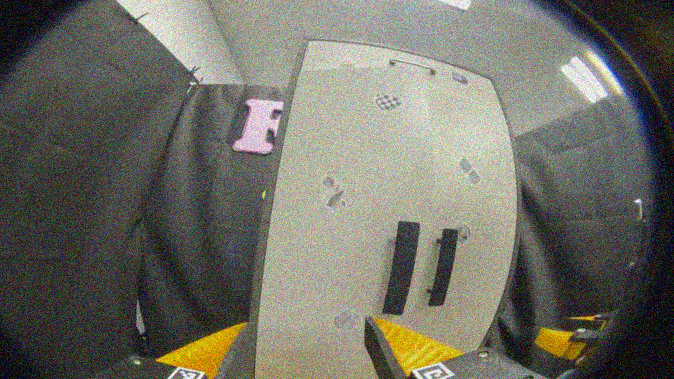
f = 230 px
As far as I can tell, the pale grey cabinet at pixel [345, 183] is 40.4 cm from the camera.
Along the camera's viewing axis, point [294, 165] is 41.2 cm out.
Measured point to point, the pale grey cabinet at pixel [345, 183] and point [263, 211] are 15.8 cm apart.
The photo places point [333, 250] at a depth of 38.1 cm.
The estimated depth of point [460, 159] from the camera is 43.7 cm.
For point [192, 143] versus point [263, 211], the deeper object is point [192, 143].
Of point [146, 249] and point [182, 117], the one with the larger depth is point [182, 117].
